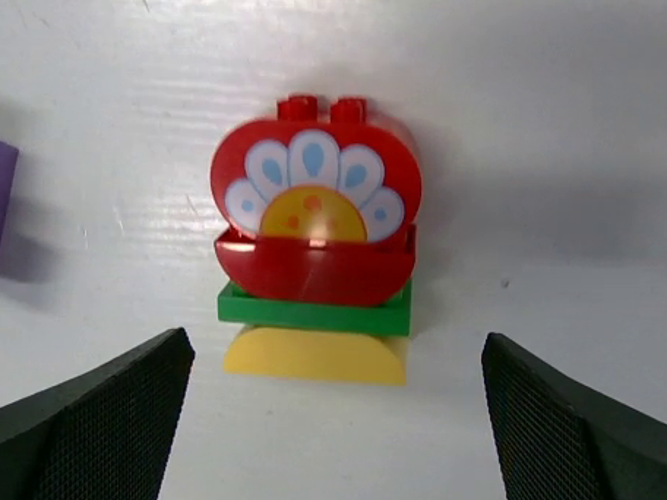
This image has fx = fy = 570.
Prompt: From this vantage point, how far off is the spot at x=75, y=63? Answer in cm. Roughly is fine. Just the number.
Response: 20

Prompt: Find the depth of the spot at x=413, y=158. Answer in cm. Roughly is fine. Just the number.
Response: 17

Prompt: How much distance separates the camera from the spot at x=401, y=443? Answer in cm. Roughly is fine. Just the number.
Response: 24

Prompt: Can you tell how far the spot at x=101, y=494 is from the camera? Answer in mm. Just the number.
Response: 101

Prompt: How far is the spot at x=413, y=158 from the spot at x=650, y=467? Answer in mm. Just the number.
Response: 115

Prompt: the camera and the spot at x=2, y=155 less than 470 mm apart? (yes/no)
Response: yes

